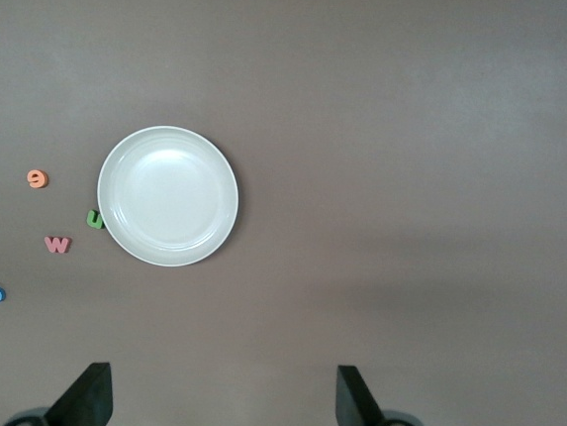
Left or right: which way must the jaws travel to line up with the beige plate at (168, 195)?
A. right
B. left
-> B
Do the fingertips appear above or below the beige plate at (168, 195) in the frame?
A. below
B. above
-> A
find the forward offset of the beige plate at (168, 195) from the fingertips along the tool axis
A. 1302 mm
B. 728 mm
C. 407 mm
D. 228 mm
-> C
